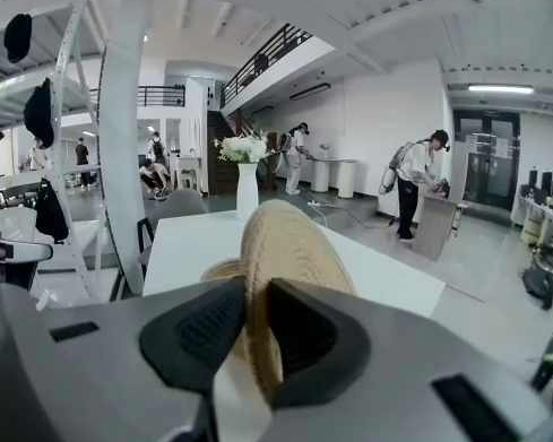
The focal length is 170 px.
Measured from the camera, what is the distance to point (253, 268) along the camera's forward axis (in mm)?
113

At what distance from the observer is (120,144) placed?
2.458 feet

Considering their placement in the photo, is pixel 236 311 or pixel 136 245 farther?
pixel 136 245

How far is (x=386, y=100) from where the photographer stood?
2262 mm

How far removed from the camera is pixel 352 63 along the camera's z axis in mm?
2168

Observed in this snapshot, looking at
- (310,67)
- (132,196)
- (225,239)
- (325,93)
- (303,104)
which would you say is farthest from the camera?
(303,104)

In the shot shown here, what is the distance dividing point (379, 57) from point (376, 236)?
2.829 meters

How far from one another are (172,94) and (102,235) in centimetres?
602.8

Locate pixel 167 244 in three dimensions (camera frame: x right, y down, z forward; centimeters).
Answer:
(-33.3, 8.2, 47.0)

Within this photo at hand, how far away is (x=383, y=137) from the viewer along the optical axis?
8.314ft

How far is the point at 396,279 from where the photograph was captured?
0.367m

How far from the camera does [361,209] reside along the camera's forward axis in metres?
2.662

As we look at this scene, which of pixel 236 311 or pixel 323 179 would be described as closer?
pixel 236 311

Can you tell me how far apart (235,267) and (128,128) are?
118.9 centimetres

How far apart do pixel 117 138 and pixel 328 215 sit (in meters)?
2.393

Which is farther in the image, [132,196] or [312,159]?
[312,159]

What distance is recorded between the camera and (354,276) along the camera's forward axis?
39.1 cm

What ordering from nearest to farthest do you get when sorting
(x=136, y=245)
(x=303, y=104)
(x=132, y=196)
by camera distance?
(x=132, y=196) < (x=136, y=245) < (x=303, y=104)

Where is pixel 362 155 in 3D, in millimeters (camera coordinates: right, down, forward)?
(1666, -1203, 2959)

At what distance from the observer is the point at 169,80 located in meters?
4.029

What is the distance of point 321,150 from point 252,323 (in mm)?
4067

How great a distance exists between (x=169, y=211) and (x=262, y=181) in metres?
2.998

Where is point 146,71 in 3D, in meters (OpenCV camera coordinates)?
(-4.322, -4.932, 3.418)
